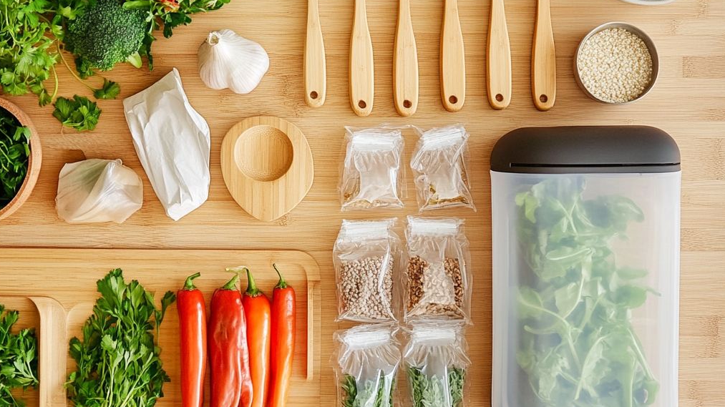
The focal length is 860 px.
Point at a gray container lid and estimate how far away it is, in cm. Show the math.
Position in the image: (586, 151)
Opposite edges: (491, 152), (678, 149)
Apparent size = √((678 - 491)² + (152 - 149)²) = 187 px
Real size ≈ 14.2 cm
Depth = focal length × real size / apparent size = 860 × 14.2 / 187 = 65.3 cm
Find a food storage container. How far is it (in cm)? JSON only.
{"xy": [586, 287], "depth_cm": 65.4}
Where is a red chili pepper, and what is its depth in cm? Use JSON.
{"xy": [280, 352], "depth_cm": 69.7}
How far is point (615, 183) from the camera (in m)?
0.66
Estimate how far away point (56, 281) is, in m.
0.71
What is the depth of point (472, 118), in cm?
72.2
